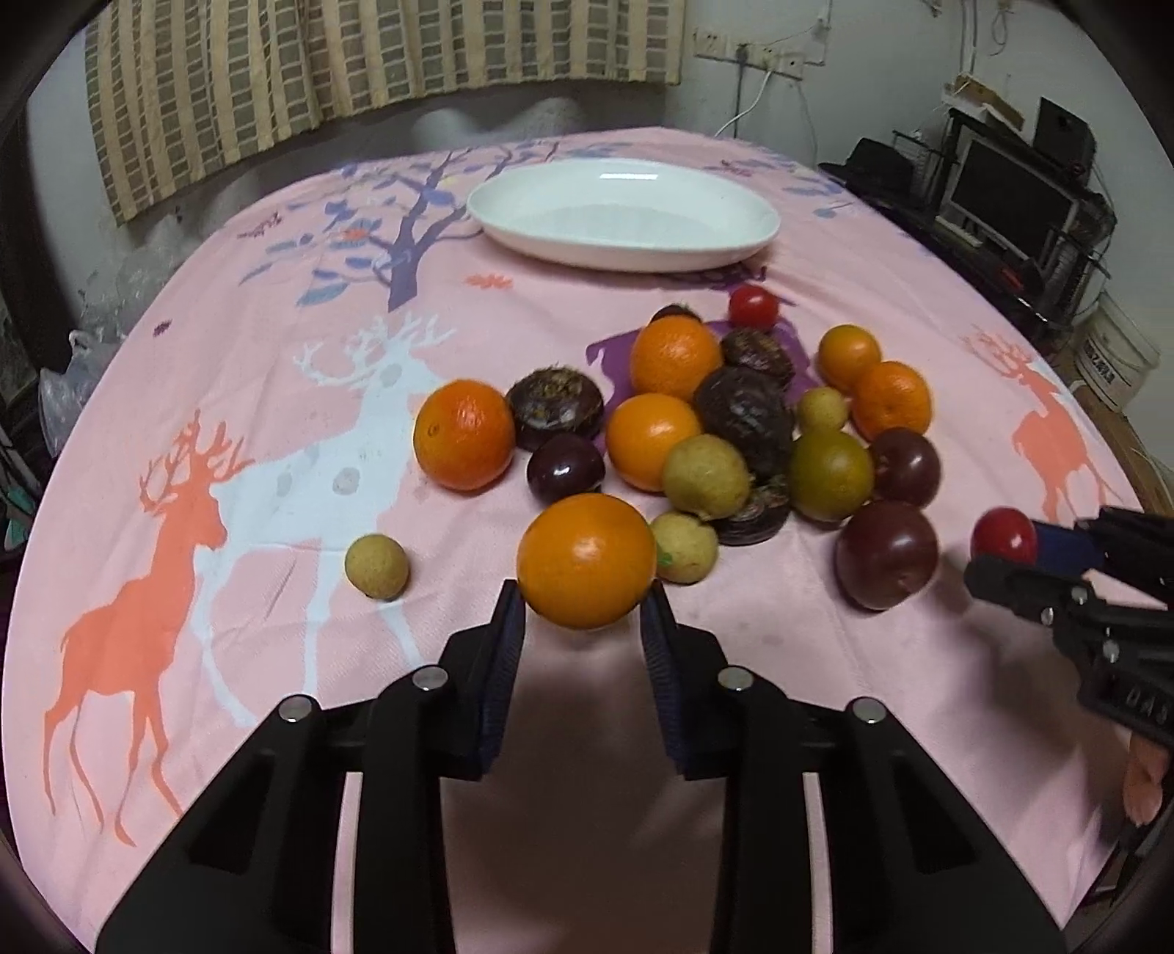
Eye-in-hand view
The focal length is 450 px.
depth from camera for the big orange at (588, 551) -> 10.3 centimeters
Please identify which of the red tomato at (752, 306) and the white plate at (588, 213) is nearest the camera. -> The red tomato
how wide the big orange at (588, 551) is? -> 3.3 centimeters
